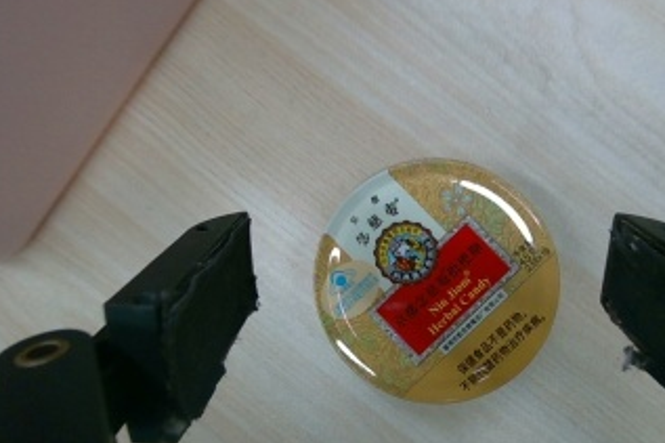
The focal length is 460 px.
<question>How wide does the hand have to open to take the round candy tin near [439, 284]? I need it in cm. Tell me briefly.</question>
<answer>Best guess: 6.7 centimetres.</answer>
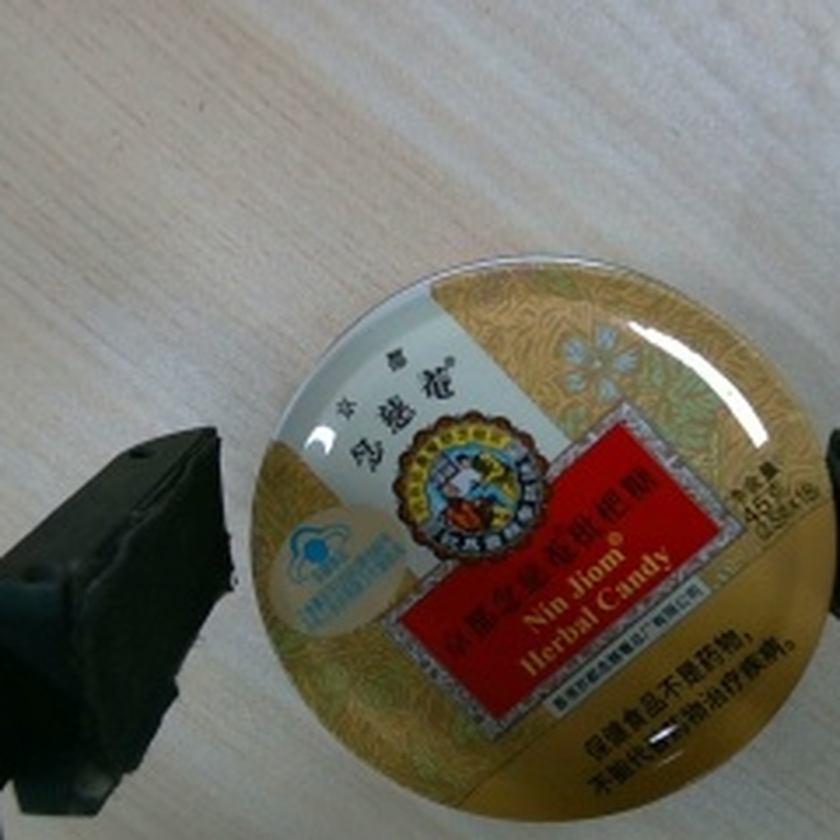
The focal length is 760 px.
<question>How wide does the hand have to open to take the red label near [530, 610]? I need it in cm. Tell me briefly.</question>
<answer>Best guess: 1.5 centimetres.</answer>
